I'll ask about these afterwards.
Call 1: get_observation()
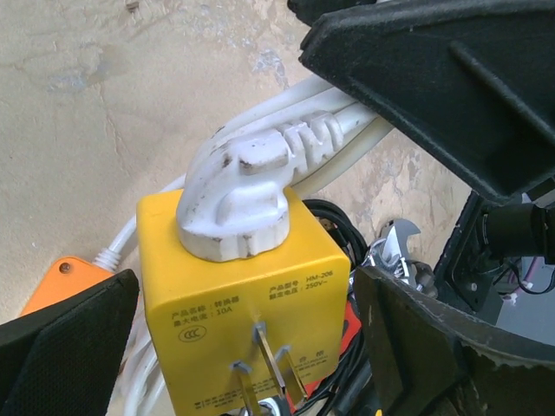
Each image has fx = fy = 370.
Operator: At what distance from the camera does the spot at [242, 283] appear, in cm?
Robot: Roughly 10.2 centimeters.
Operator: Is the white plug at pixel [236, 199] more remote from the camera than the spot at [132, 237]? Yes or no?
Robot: no
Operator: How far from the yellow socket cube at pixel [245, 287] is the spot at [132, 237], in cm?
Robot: Around 16.5 centimeters, point to point.
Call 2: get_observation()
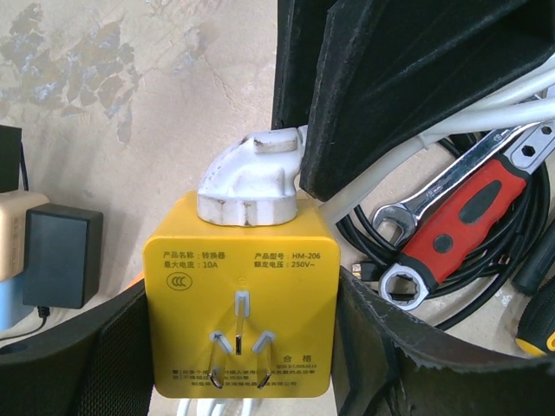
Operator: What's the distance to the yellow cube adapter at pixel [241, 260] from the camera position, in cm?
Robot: It's roughly 11.0 centimeters from the lens.
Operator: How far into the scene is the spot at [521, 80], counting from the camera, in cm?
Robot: About 11.8 centimeters from the camera.
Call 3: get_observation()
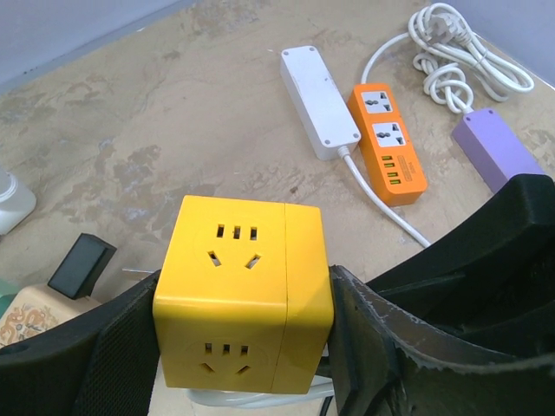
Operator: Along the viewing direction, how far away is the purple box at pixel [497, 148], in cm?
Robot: Looks like 44.8 centimeters.
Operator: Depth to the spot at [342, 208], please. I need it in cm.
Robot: Maybe 42.6 centimeters.
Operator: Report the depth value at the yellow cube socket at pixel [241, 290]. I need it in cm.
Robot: Depth: 12.2 centimeters.
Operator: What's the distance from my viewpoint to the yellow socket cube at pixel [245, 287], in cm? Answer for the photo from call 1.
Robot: Depth: 10.3 centimeters.
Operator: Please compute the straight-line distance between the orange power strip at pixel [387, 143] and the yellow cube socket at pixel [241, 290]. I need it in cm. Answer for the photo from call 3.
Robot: I get 35.7 centimeters.
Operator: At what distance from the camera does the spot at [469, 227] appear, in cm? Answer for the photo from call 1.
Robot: Roughly 44.5 centimeters.
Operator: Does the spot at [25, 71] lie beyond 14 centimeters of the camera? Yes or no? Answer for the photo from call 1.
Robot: yes
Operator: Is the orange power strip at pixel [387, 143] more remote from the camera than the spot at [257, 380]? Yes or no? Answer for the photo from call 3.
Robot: yes
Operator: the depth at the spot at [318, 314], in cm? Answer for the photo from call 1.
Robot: About 11.5 centimeters from the camera.
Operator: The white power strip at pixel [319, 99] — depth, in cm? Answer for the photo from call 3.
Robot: It's about 45.3 centimeters away.
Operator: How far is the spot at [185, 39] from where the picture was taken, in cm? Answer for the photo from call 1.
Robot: 28.1 centimeters from the camera.
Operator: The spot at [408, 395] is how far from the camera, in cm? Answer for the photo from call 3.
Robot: It's 7.2 centimeters away.
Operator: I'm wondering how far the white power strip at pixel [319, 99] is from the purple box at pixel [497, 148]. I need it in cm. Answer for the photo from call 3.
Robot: 22.1 centimeters
